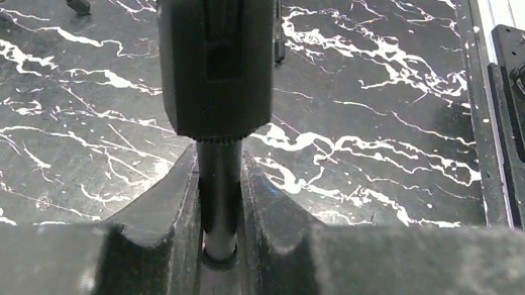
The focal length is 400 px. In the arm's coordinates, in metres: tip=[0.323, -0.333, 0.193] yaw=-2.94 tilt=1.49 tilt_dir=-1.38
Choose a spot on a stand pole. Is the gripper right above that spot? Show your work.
Stand pole: pixel (218, 165)
Going straight down, the gripper lands at: (189, 268)
Offset right in the picture ~ -0.006 m, ignoring height (the point only appears right of the landing spot because of the viewpoint)
Offset up in the picture ~ -0.025 m, ignoring height (the point only appears above the landing spot because of the viewpoint)
Picture right, in the arm's axes = (cos(yaw), sin(yaw)) = (cos(-2.94), sin(-2.94)) = (-0.980, -0.200)
Picture up, in the arm's axes = (-sin(yaw), cos(yaw)) = (0.200, -0.980)
Move = offset right * picture right + offset up * picture up = -0.006 * (-0.980, -0.200) + (-0.025) * (0.200, -0.980) = (0.001, 0.026) m
Goal = tip + move = (0.323, -0.333) + (0.001, 0.026) = (0.324, -0.307) m
Length of the move = sqrt(0.001**2 + 0.026**2) = 0.026 m
Lined up (within 0.02 m)? 0.026 >= 0.02, so no
